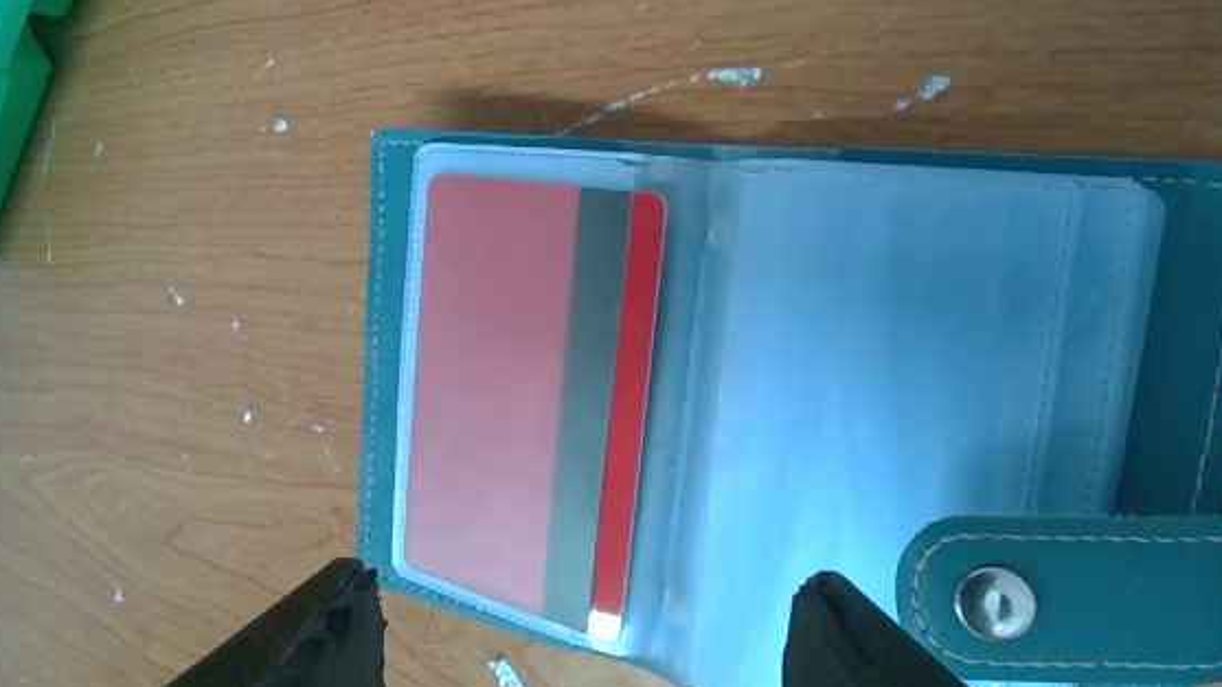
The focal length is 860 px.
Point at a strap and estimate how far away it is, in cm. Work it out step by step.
Pixel: (1144, 600)
Edges: (1086, 518), (1108, 681)
Span in pixels = sqrt((1108 - 1086)^2 + (681 - 518)^2) = 164 px
Real span ≈ 2.1 cm
Depth = focal length * real span / span in pixels = 860 * 2.1 / 164 = 11.0 cm
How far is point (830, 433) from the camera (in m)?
0.134
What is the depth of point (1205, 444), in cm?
11.3
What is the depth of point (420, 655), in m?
0.212
